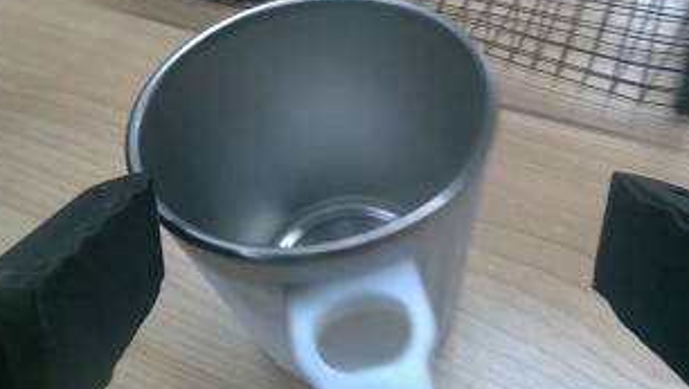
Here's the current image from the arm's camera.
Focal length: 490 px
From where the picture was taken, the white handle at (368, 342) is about 10 cm away.
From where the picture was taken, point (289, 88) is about 16 cm away.
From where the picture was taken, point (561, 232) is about 20 cm away.
